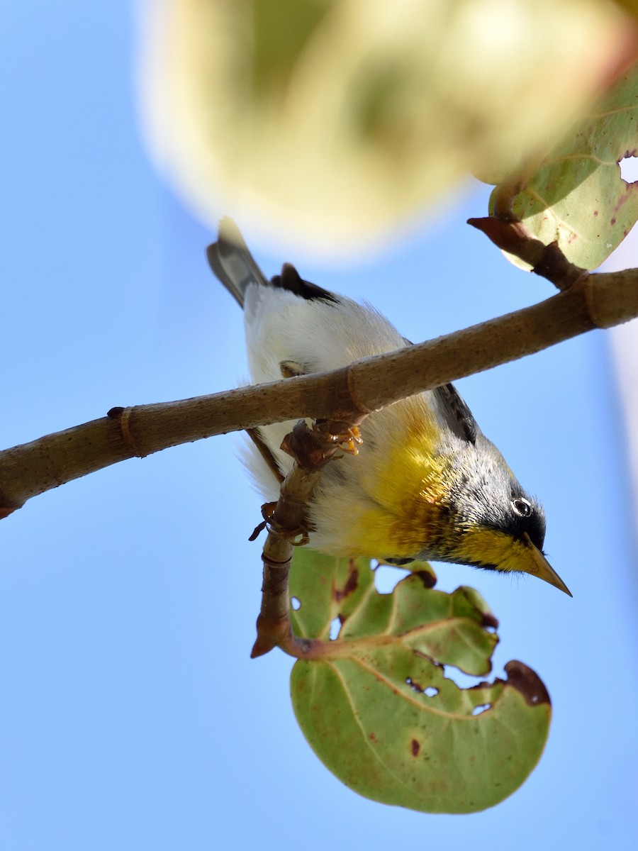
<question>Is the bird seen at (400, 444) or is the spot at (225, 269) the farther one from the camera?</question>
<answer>The spot at (225, 269).</answer>
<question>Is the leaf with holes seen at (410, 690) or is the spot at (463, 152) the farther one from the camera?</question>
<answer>The leaf with holes seen at (410, 690).</answer>
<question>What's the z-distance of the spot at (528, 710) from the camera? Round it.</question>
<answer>Roughly 18 centimeters.</answer>
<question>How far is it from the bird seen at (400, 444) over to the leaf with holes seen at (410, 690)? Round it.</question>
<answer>Roughly 4 centimeters.</answer>
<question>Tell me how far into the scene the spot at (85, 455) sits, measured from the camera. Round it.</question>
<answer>Roughly 14 centimeters.</answer>
